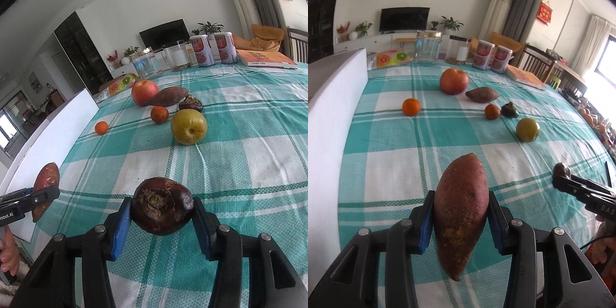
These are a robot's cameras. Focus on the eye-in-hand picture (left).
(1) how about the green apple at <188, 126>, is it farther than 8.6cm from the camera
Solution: Yes
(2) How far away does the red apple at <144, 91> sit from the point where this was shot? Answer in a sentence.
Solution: The distance between the camera and the red apple at <144, 91> comes out to 31.6cm.
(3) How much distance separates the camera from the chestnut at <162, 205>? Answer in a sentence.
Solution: The chestnut at <162, 205> is at a depth of 9.9cm.
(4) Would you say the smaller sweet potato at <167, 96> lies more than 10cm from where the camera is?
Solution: Yes
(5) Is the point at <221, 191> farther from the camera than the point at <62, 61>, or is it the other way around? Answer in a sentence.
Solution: Out of the point at <221, 191> and the point at <62, 61>, the one further from the camera is the point at <62, 61>.
